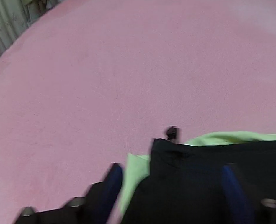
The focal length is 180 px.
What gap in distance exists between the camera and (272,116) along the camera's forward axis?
246 millimetres

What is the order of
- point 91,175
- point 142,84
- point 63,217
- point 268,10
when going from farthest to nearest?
point 268,10
point 142,84
point 91,175
point 63,217

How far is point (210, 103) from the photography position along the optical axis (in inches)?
11.49

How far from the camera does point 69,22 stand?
0.690m

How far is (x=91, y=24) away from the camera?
0.603m

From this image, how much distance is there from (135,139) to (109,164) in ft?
0.178

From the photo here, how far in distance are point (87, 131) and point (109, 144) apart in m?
0.050

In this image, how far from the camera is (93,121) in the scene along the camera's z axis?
0.314 metres

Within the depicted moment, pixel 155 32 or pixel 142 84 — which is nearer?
pixel 142 84

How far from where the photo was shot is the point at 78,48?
19.64 inches

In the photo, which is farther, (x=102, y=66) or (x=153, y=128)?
(x=102, y=66)

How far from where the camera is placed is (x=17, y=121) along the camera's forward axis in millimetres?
361

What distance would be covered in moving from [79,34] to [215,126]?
1.722ft

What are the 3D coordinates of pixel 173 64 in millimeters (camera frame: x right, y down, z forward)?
(72, -101, 373)

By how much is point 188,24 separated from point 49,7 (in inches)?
59.95

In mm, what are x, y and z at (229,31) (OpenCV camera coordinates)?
(251, -237, 438)

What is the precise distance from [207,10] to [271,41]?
25.5 cm

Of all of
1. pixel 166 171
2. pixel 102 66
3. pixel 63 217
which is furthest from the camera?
pixel 102 66

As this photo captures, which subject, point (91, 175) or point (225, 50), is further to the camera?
point (225, 50)

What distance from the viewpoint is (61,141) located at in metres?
0.300

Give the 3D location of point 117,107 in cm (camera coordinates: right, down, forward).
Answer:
(-3.7, -0.9, 32.5)

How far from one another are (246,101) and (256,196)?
25.1 centimetres

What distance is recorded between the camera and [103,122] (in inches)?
12.18
